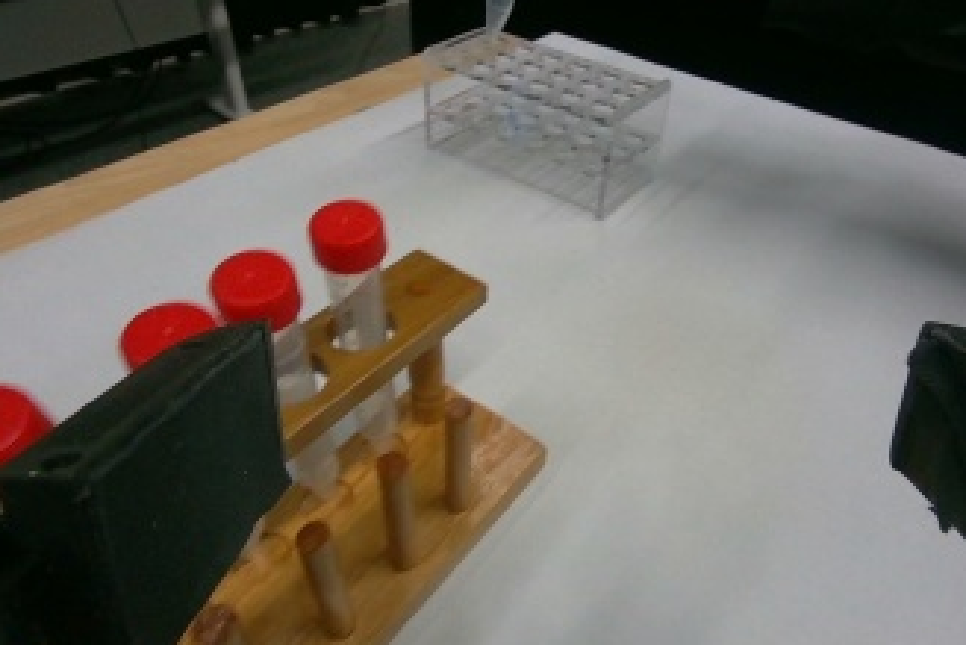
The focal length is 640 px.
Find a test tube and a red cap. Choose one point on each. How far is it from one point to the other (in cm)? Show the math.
Test tube: pixel (169, 322), depth ≈ 14.1 cm
Red cap: pixel (346, 225), depth ≈ 17.7 cm
Difference across the image ≈ 4.0 cm
Depth difference = 17.7 - 14.1 = 3.6 cm
Distance = √(difference across the image² + depth difference²) = √(4.0² + 3.6²) = 5.4 cm
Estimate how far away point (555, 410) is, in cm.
30.4
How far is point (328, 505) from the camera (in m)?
0.242
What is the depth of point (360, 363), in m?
0.201
